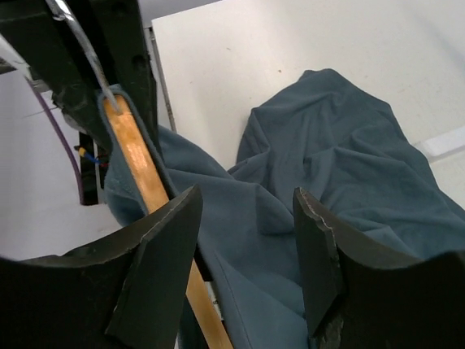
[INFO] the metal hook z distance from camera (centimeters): 14.7
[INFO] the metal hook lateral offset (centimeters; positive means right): -8.7
